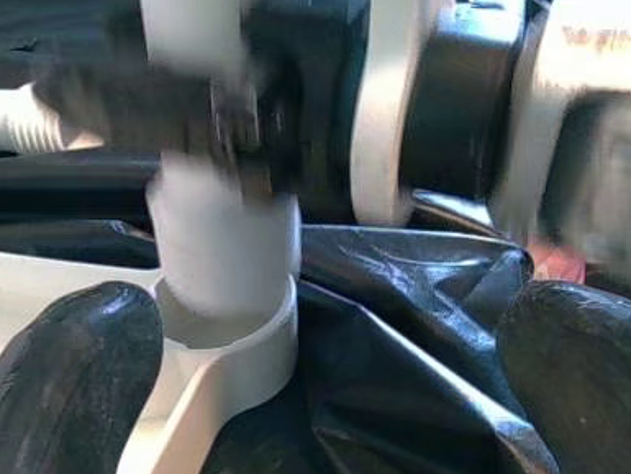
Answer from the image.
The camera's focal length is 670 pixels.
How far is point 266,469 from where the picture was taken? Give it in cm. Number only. 23.5
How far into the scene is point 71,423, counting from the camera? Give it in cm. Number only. 6.8
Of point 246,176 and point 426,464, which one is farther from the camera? point 426,464
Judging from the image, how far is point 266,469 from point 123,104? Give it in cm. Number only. 13.9
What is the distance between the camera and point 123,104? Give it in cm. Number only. 16.5
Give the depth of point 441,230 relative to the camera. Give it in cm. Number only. 33.6
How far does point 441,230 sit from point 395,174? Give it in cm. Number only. 19.4
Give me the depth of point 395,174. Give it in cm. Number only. 14.7
